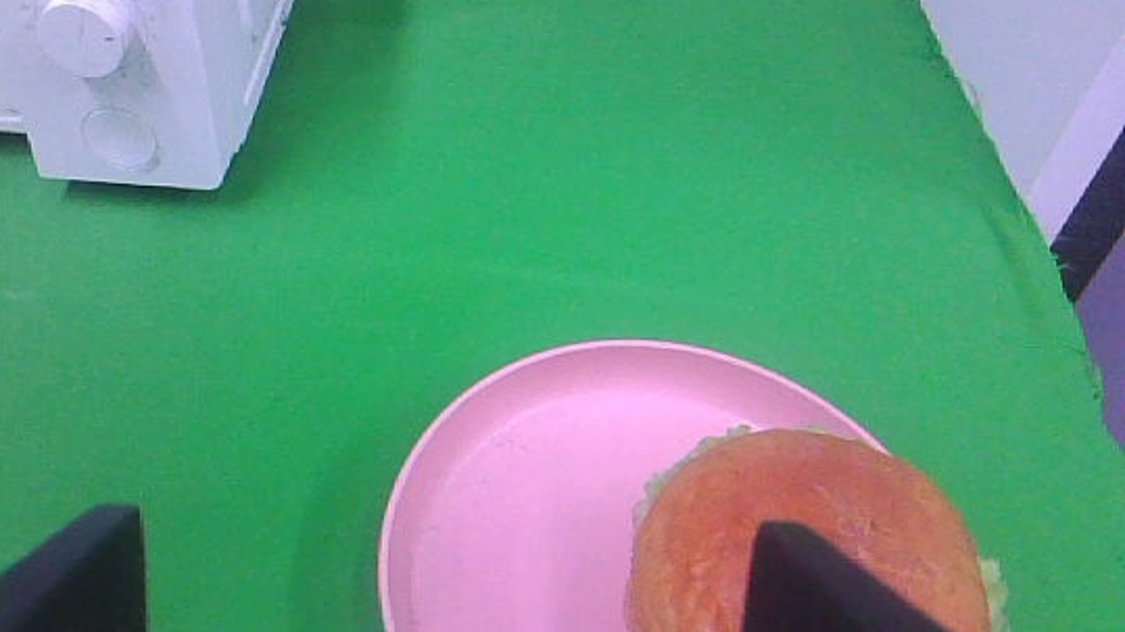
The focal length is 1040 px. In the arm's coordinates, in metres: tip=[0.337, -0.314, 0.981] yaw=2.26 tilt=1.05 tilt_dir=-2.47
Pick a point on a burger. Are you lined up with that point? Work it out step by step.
Burger: at (833, 489)
Going straight down, the gripper lands: below the image
Gap right in the image ≈ 0.119 m
Gap up in the image ≈ 0.099 m
Image right, in the arm's axes = (cos(yaw), sin(yaw)) = (cos(2.26), sin(2.26)) = (-0.636, 0.772)
Image up, in the arm's axes = (-sin(yaw), cos(yaw)) = (-0.772, -0.636)
Move = gap right * image right + gap up * image up = 0.119 * (-0.636, 0.772) + 0.099 * (-0.772, -0.636) = (-0.152, 0.029) m
Goal = tip + move = (0.337, -0.314) + (-0.152, 0.029) = (0.185, -0.285) m
Length of the move = sqrt((-0.152)^2 + 0.029^2) = 0.155 m
Lined up (within 0.02 m)? 0.155 >= 0.02, so no
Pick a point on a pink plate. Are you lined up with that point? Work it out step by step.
Pink plate: at (520, 520)
Going straight down, the gripper lands: below the image
Gap right in the image ≈ 0.041 m
Gap up in the image ≈ 0.139 m
Image right, in the arm's axes = (cos(yaw), sin(yaw)) = (cos(2.26), sin(2.26)) = (-0.636, 0.772)
Image up, in the arm's axes = (-sin(yaw), cos(yaw)) = (-0.772, -0.636)
Move = gap right * image right + gap up * image up = 0.041 * (-0.636, 0.772) + 0.139 * (-0.772, -0.636) = (-0.133, -0.057) m
Goal = tip + move = (0.337, -0.314) + (-0.133, -0.057) = (0.204, -0.371) m
Length of the move = sqrt((-0.133)^2 + (-0.057)^2) = 0.145 m
Lined up (within 0.02 m)? 0.145 >= 0.02, so no
